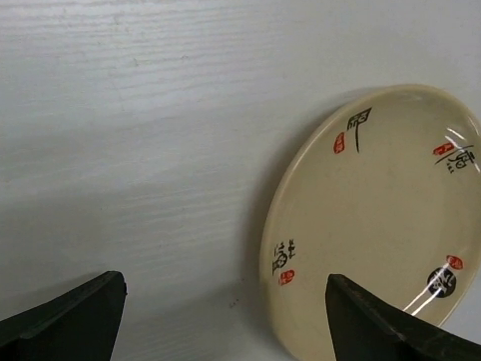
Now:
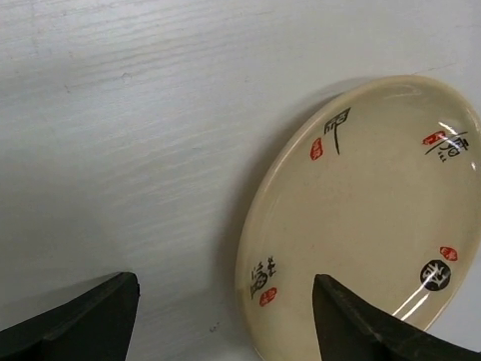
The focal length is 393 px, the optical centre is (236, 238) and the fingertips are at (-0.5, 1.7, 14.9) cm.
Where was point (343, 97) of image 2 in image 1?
[366, 96]
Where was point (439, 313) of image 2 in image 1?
[445, 319]
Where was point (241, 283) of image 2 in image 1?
[264, 258]
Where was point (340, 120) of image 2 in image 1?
[362, 119]
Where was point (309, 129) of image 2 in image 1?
[334, 121]
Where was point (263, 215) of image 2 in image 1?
[289, 197]
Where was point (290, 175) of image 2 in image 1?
[314, 164]
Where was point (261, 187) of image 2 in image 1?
[288, 171]
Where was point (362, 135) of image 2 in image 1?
[380, 137]
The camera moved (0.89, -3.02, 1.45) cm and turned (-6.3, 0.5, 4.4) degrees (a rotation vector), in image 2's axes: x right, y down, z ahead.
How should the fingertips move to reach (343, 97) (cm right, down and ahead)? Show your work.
Same point in image 1: (366, 96)
Lens distortion: small
Corrected for the turn = (366, 96) rotated by (6.3, -0.5, -4.4) degrees = (355, 35)
Shift in y = 35 − 97 = -62 px
Pixels from centre = 35 − 238 = -203 px
Depth = (focal length × move down − pixels from centre × move ahead) ÷ shift = (393 × (-3.02) − (-203) × 1.45) ÷ (-62) = (-1186.86 − (-294.35)) ÷ (-62) = -892.51 ÷ (-62) = 14.4 cm
Right of the camera = (x − centre x) × depth ÷ focal length = (343 − 236) × 14.4 ÷ 393 = 3.9 cm
Down from the camera = (y − centre y) × depth ÷ focal length = (97 − 238) × 14.4 ÷ 393 = -5.2 cm
Offset = (right, down, depth) − fingertips = (3.9, -5.2, 14.4) − (-0.5, 1.7, 14.9) = (4.4, -6.9, -0.5) cm
Would the fingertips close on that exact spot? no
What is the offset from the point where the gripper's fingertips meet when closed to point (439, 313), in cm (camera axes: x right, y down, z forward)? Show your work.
Same point in image 1: (445, 319)
Lens distortion: small
Corrected for the turn = (445, 319) rotated by (6.3, -0.5, -4.4) degrees = (442, 259)
Shift in y = 259 − 313 = -54 px
Pixels from centre = 259 − 238 = 21 px
Depth = (focal length × move down − pixels from centre × move ahead) ÷ shift = (393 × (-3.02) − 21 × 1.45) ÷ (-54) = (-1186.86 − 30.45) ÷ (-54) = -1217.31 ÷ (-54) = 22.5 cm
Right of the camera = (x − centre x) × depth ÷ focal length = (439 − 236) × 22.5 ÷ 393 = 11.6 cm
Down from the camera = (y − centre y) × depth ÷ focal length = (313 − 238) × 22.5 ÷ 393 = 4.3 cm
Offset = (right, down, depth) − fingertips = (11.6, 4.3, 22.5) − (-0.5, 1.7, 14.9) = (12.1, 2.6, 7.6) cm
Would the fingertips close on that exact spot? no
